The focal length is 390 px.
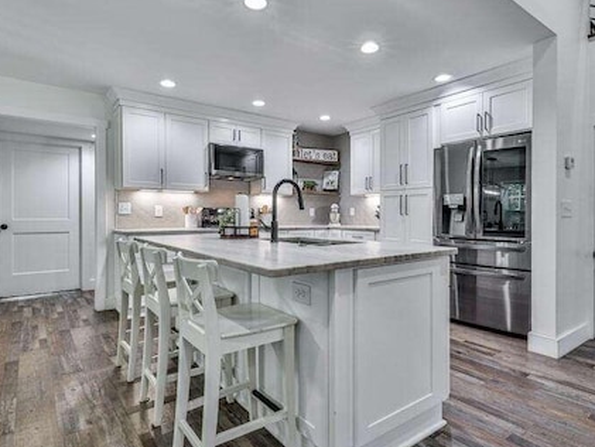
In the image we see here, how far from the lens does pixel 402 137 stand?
4.48m

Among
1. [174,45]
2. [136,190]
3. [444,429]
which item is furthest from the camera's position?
[136,190]

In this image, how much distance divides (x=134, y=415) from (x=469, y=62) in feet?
11.9

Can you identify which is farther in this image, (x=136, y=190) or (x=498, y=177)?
(x=136, y=190)

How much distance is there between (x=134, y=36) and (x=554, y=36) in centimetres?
318

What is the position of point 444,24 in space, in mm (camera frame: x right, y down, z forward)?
(1054, -1421, 2609)

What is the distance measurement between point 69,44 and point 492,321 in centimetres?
430

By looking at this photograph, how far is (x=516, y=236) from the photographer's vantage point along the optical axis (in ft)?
10.7

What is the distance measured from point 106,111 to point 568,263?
5.02m

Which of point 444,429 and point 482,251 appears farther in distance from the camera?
point 482,251

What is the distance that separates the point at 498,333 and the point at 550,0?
275 centimetres

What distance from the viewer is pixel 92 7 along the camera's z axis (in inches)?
103

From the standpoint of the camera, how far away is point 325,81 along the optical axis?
395 centimetres

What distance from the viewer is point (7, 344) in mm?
3563

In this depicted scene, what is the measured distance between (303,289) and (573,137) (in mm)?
2680

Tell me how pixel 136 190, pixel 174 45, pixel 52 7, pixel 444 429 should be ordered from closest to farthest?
1. pixel 444 429
2. pixel 52 7
3. pixel 174 45
4. pixel 136 190

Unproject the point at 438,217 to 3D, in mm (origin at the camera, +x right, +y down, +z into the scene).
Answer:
(1475, -77, 3928)

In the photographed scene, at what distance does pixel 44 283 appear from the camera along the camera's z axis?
18.6ft

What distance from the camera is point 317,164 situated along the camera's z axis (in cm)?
660

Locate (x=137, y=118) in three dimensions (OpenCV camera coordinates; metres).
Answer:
(-1.79, -1.21, 4.52)

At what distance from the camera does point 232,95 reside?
14.7 feet

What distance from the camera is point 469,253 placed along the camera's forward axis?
11.8ft

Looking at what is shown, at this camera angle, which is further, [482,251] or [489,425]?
[482,251]
